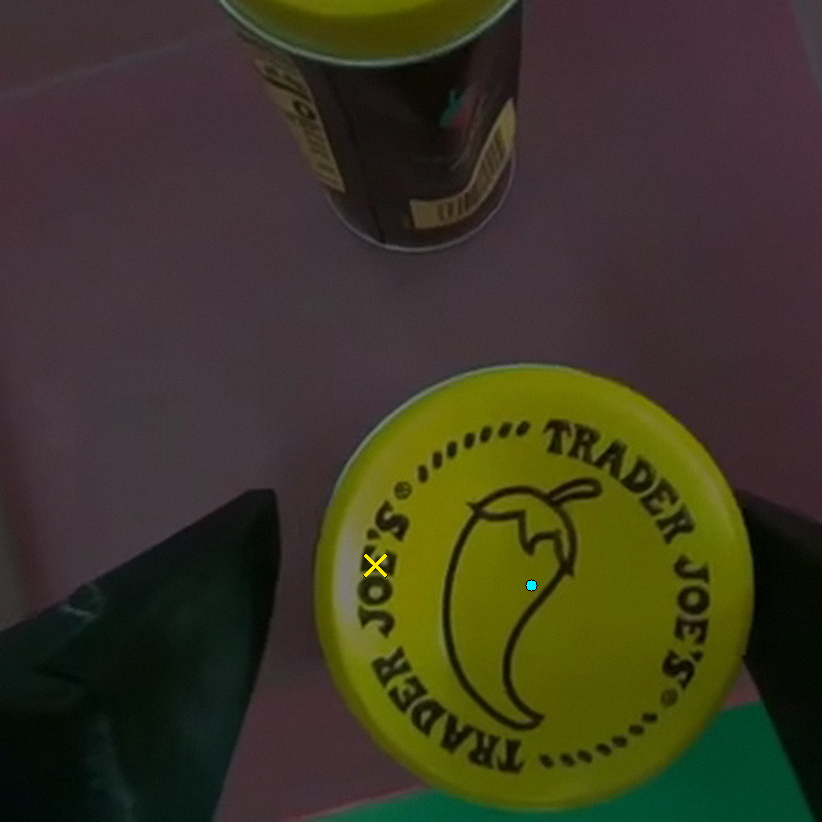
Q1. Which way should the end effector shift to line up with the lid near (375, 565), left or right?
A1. left

